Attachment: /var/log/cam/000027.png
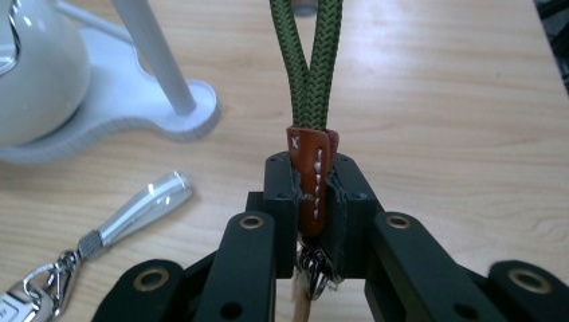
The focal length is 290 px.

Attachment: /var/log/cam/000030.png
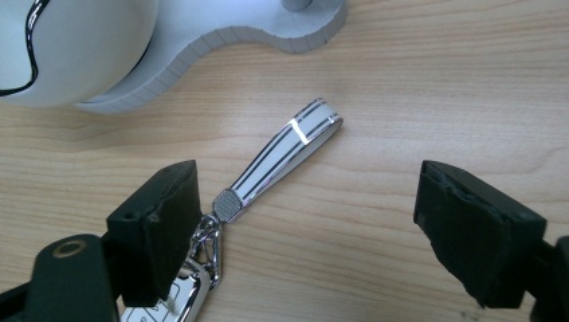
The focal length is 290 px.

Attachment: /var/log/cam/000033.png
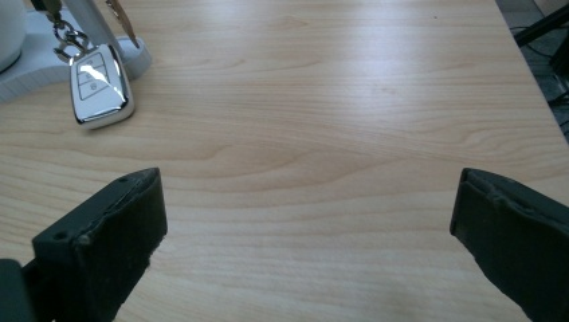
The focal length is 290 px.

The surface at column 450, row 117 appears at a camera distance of 7.3 inches.
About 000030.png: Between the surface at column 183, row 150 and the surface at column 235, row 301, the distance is 3.9 inches.
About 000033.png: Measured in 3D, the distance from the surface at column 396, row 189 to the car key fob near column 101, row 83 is 8.5 inches.
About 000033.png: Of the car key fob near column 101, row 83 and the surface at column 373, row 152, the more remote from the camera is the car key fob near column 101, row 83.
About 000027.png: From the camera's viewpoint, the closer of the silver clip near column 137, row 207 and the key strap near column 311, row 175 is the key strap.
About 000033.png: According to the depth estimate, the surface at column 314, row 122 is 7.7 inches from the camera.
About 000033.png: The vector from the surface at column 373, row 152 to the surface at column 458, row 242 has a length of 2.5 inches.
